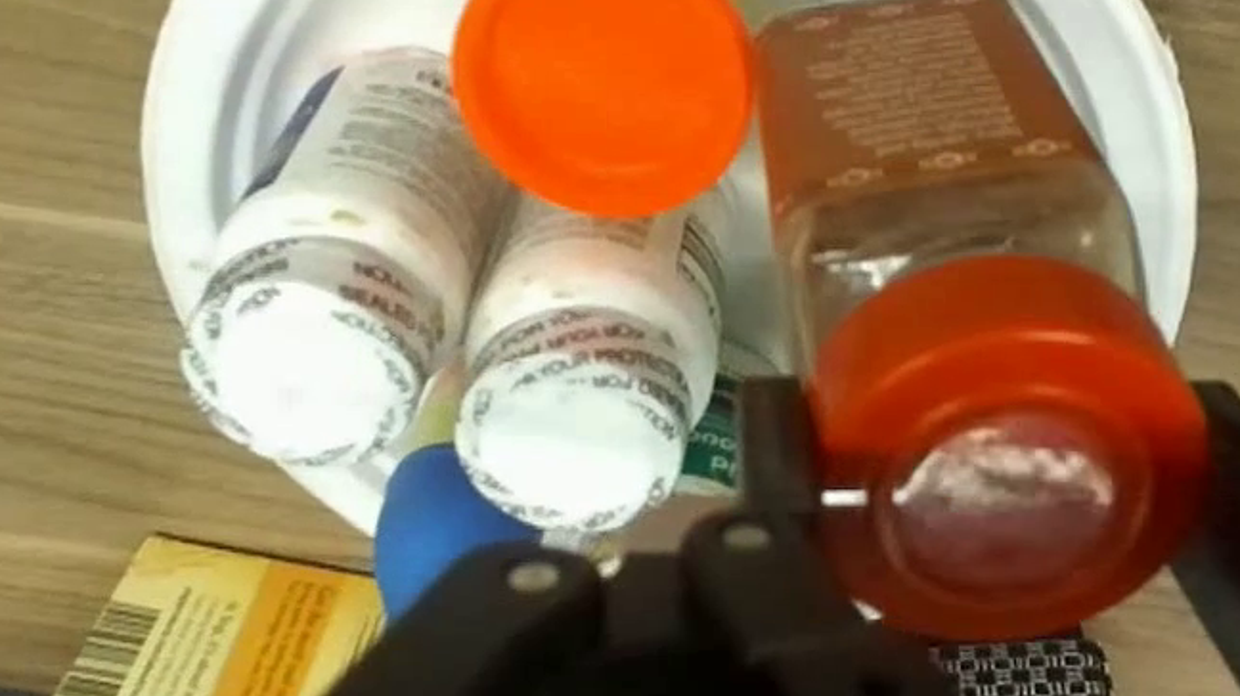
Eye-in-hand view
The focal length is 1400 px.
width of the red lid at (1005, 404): 4.0 centimeters
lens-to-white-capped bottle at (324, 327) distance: 22.5 centimeters
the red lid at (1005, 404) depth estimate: 14.2 centimeters
